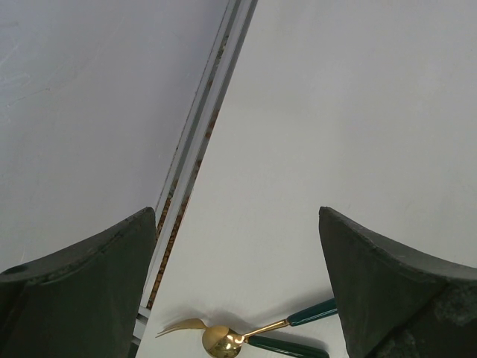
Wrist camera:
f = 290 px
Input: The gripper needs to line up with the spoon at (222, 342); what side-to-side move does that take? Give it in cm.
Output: left: 1.8
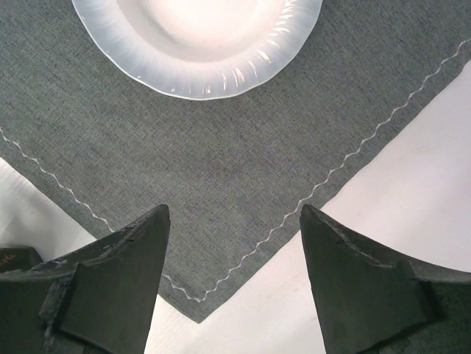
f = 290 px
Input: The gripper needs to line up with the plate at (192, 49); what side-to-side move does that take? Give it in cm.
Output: left: 3.9
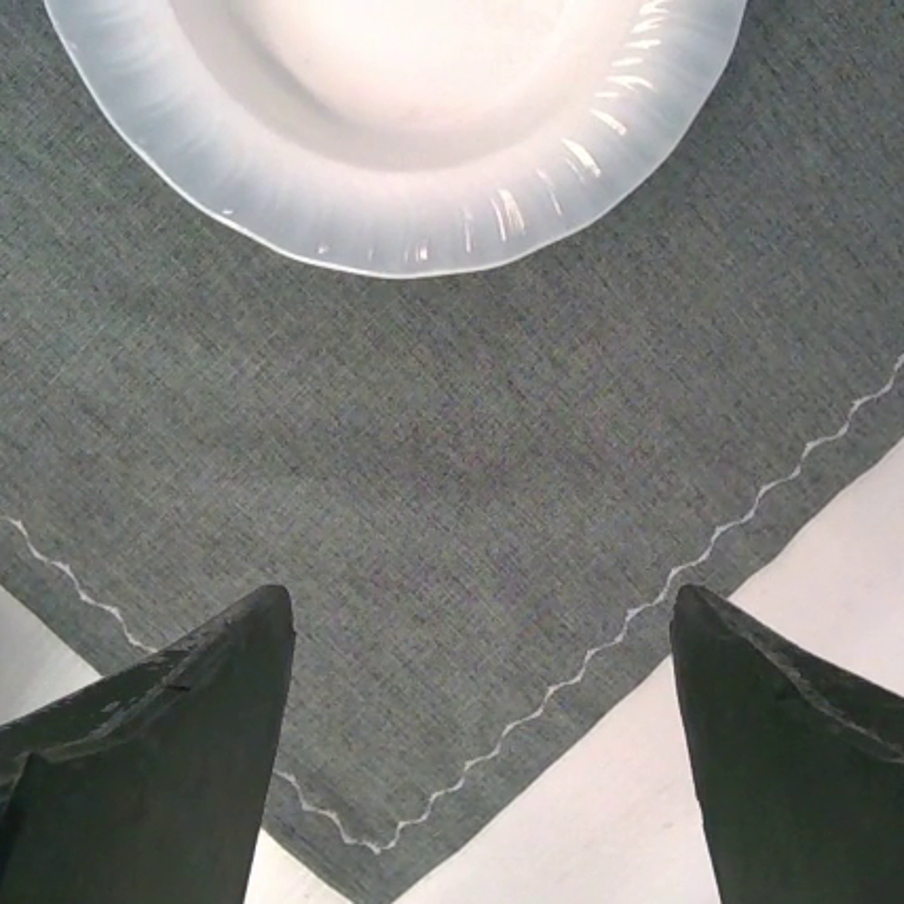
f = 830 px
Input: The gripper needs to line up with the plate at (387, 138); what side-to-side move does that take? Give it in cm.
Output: left: 3.0
